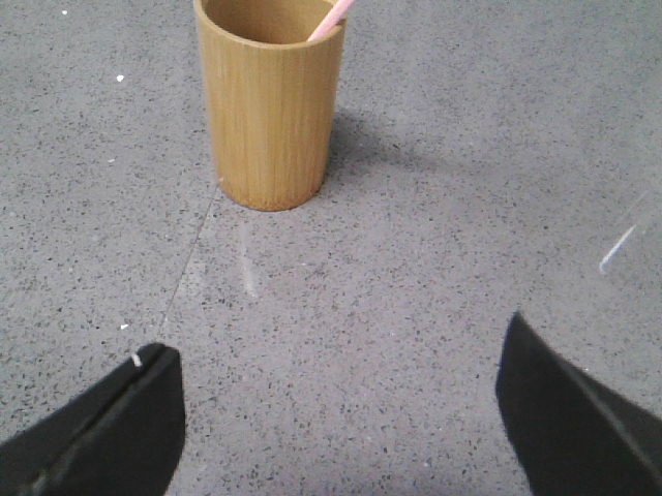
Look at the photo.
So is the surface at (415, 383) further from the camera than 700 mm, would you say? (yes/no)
no

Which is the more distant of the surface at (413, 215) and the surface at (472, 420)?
the surface at (413, 215)

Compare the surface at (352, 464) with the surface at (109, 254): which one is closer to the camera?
the surface at (352, 464)

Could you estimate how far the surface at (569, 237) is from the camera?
367 mm

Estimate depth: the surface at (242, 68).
261 mm

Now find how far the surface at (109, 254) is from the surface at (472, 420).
240 mm

